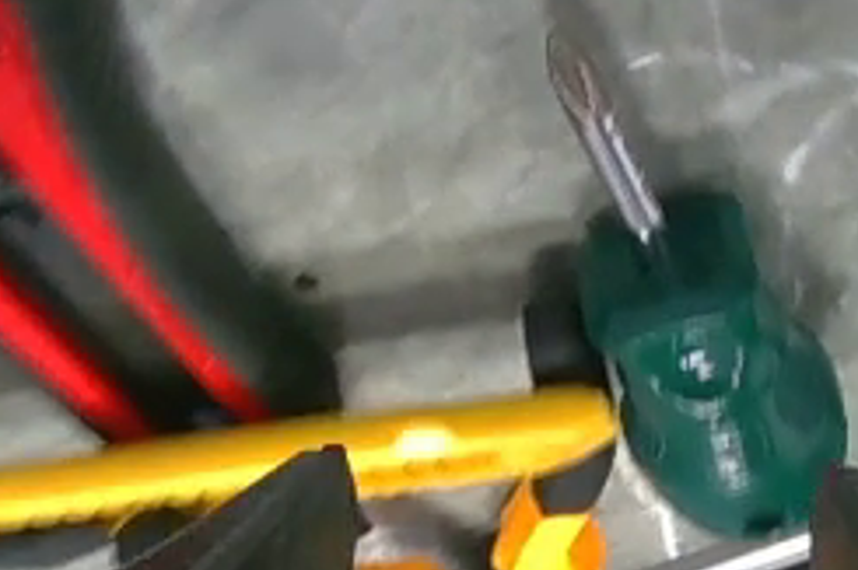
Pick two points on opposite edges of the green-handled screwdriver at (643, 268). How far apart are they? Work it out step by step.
Real size ~ 2.5 cm
Endpoints: (583, 304), (741, 212)
Apparent size = sqrt((741 - 583)**2 + (304 - 212)**2) = 183 px
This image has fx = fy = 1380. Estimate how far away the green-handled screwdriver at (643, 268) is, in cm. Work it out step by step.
Depth = focal length * real size / apparent size = 1380 * 2.5 / 183 = 18.9 cm
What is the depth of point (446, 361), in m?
0.223
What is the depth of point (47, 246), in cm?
16.5
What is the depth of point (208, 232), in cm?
18.3
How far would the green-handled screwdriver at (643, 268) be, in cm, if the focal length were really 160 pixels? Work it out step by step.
Depth = focal length * real size / apparent size = 160 * 2.5 / 183 = 2.2 cm
